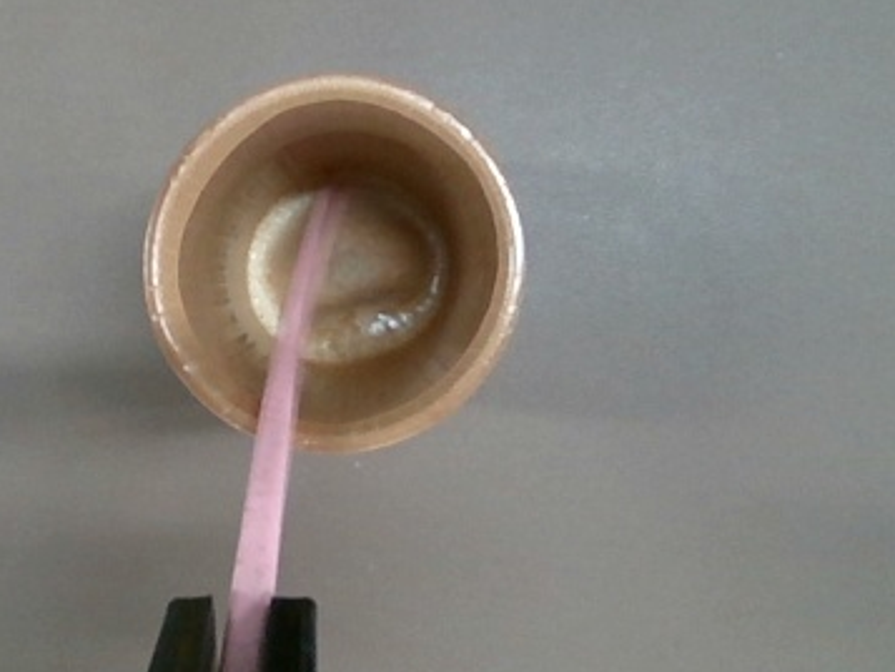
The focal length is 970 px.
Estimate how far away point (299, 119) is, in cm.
22.6
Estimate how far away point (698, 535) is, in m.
0.33
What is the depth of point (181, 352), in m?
0.21
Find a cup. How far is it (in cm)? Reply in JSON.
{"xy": [334, 96], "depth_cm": 21.2}
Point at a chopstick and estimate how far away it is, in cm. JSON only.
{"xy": [277, 422], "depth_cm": 19.9}
